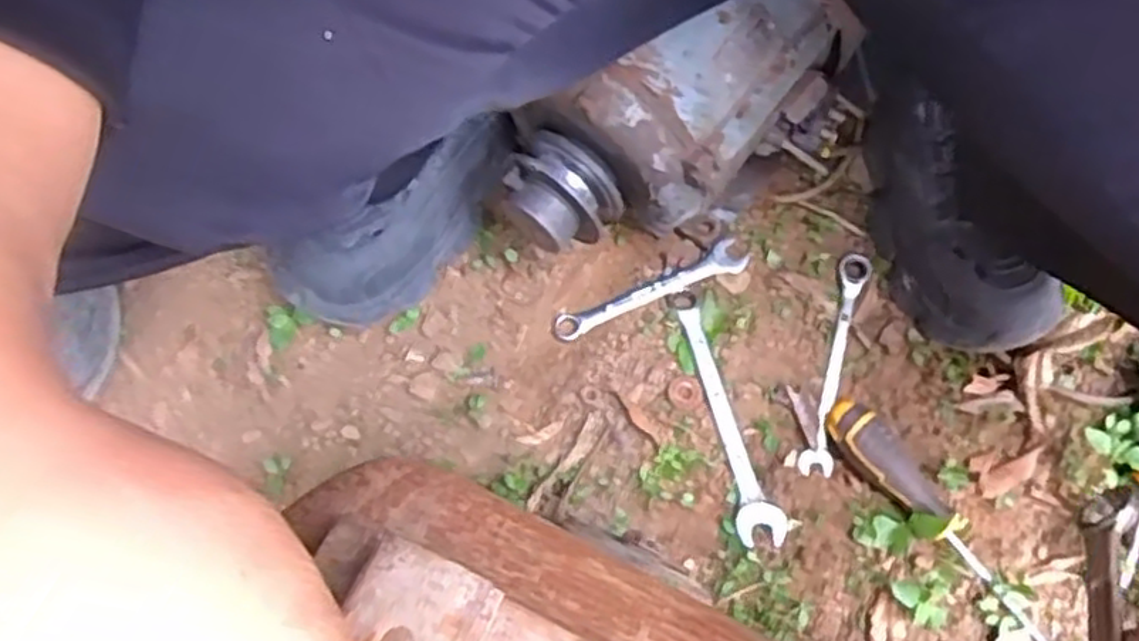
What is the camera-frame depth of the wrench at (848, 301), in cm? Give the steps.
Opposite edges: (856, 252), (811, 474)
Real span across the line of sight ≈ 15.5 cm
Span in pixels = √((856 − 811)² + (474 − 252)²) = 227 px
Focal length ≈ 900 px
Distance = focal length × real span ÷ span in pixels = 900 × 15.5 ÷ 227 = 61.5 cm
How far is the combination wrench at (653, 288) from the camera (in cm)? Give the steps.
Opposite edges: (551, 331), (744, 252)
Real span across the line of sight ≈ 14.6 cm
Span in pixels = √((744 − 551)² + (331 − 252)²) = 209 px
Distance = focal length × real span ÷ span in pixels = 900 × 14.6 ÷ 209 = 62.9 cm
